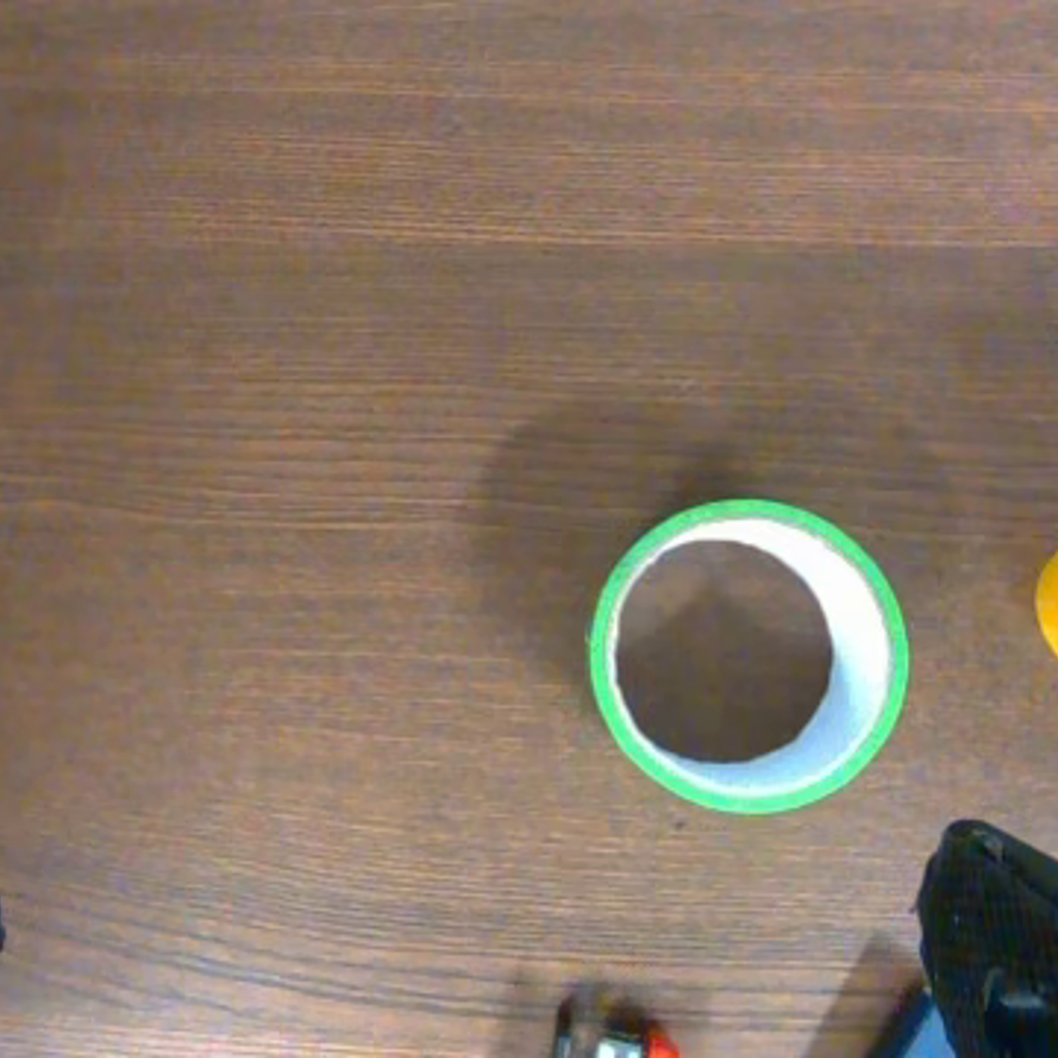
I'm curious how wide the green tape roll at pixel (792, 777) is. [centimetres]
8.8
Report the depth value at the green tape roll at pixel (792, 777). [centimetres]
27.4
